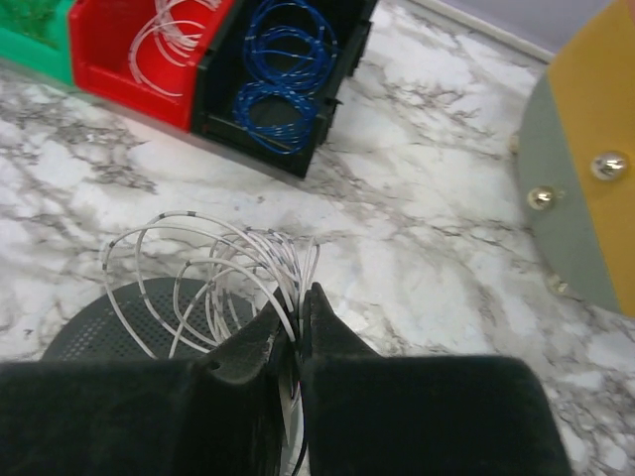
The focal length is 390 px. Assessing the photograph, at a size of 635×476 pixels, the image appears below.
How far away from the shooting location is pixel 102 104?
40.1 cm

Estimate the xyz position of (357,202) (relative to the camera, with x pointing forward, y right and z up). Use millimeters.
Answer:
(400, 38, 39)

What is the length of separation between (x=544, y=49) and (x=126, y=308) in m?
0.526

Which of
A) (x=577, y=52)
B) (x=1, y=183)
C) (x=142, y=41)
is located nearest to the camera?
(x=577, y=52)

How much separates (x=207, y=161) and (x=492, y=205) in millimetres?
301

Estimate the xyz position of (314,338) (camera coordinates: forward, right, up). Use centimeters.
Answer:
(8.9, -0.2, -2.2)

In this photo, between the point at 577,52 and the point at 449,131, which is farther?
the point at 449,131

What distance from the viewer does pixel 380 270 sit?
387mm

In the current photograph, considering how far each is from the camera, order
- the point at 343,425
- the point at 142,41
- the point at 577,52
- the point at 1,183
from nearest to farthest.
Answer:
1. the point at 343,425
2. the point at 577,52
3. the point at 1,183
4. the point at 142,41

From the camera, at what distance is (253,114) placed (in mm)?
405

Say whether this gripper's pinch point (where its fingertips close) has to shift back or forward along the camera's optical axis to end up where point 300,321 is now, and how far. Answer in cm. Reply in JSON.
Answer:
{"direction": "back", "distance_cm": 4.4}

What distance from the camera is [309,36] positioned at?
42.6 centimetres

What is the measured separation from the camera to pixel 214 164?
1.302 feet

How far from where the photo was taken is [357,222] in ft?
1.297

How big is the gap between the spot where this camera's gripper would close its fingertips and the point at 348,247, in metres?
0.243

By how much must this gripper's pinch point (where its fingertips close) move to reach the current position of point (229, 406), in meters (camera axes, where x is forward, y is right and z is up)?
(-0.104, -0.005, 0.000)

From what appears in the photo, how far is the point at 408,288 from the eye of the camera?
38.5 centimetres

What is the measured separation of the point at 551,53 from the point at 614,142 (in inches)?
9.43

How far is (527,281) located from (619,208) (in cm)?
13.1

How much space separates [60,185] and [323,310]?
1.250 feet

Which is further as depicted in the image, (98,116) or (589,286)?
(98,116)

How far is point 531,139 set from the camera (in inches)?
14.43

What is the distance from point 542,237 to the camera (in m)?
0.375

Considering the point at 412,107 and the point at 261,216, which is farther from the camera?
the point at 412,107

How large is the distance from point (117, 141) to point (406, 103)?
1.011 feet

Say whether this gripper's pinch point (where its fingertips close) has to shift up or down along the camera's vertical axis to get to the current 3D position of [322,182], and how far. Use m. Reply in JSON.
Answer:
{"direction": "up", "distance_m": 0.079}

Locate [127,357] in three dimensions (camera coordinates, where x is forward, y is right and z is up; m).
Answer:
(0.290, -0.145, -0.088)
